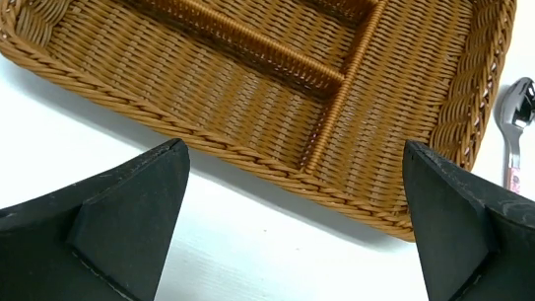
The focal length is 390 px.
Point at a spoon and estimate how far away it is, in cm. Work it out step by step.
Pixel: (519, 100)
Opposite edges: (505, 175), (523, 77)
Size in the image = sqrt((523 - 505)^2 + (175 - 77)^2) = 100 px
Physical size ≈ 10.5 cm
Distance from the camera = focal length * physical size / size in the image = 390 * 10.5 / 100 = 41.0 cm
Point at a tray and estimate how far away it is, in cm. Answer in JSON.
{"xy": [263, 12], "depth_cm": 38.5}
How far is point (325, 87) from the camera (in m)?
0.353
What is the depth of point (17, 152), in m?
0.322
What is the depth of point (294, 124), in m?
0.366
